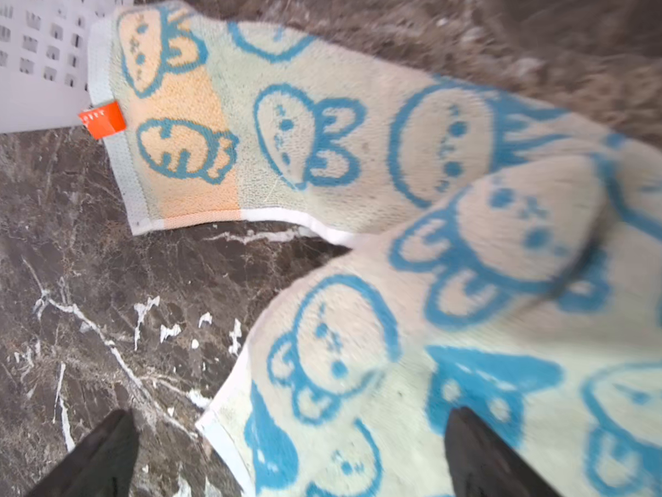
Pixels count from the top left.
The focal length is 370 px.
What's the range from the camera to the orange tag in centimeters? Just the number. 21.0
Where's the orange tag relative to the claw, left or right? left
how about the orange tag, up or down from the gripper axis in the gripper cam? up
